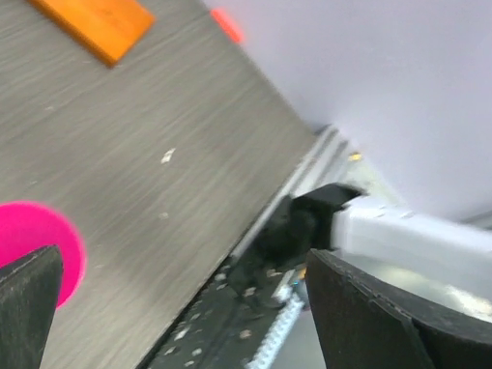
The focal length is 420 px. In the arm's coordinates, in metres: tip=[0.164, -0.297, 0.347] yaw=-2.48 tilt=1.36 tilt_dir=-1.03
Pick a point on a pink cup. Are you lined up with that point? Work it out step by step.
Pink cup: at (19, 226)
Spot straight below the gripper: (17, 352)
Error right in the image ≈ -0.033 m
Error up in the image ≈ 0.074 m
Image right, in the arm's axes = (cos(yaw), sin(yaw)) = (cos(-2.48), sin(-2.48)) = (-0.789, -0.614)
Image up, in the arm's axes = (-sin(yaw), cos(yaw)) = (0.614, -0.789)
Move = error right × image right + error up × image up = -0.033 × (-0.789, -0.614) + 0.074 × (0.614, -0.789) = (0.071, -0.038) m
Goal = tip + move = (0.164, -0.297) + (0.071, -0.038) = (0.235, -0.335) m
Distance to move = √(0.071² + (-0.038)²) = 0.081 m
Lined up (within 0.02 m)? 0.081 ≥ 0.02, so no
